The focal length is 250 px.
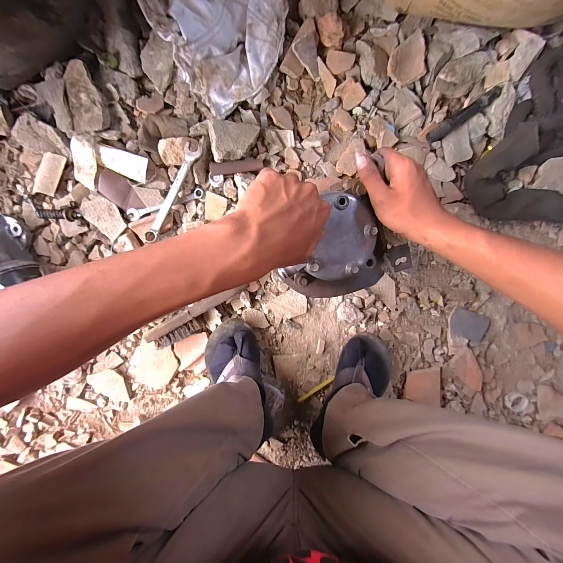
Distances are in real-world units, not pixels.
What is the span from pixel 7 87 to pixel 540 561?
883mm

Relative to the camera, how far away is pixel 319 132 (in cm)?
50.2

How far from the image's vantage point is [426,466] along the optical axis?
0.255 metres

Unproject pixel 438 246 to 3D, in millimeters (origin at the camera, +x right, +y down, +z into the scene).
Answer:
(173, -39, 276)

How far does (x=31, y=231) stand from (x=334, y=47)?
2.269 ft

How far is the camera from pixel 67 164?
482mm

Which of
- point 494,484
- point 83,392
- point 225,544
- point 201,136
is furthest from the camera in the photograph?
point 83,392

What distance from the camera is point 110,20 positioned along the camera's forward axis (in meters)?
0.453

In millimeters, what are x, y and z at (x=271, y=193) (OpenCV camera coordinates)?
(-9, -76, 218)

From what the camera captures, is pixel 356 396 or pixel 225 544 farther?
pixel 356 396

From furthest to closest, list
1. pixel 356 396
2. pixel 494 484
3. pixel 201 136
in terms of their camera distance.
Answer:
pixel 201 136 > pixel 356 396 > pixel 494 484

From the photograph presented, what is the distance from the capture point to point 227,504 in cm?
29.5

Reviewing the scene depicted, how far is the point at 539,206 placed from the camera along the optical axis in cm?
48.4

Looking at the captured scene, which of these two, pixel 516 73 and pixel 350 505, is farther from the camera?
pixel 516 73

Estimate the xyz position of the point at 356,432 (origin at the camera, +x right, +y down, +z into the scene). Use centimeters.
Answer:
(11.1, 22.3, 37.0)

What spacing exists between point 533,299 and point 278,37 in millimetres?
568

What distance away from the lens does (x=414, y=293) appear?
53.6cm

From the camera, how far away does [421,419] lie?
30.4 cm

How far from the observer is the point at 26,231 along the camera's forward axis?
1.621ft

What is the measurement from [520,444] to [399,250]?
24.5 centimetres

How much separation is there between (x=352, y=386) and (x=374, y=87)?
1.872 feet

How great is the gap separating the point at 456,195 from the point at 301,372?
19.00 inches

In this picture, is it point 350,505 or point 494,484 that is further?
point 350,505
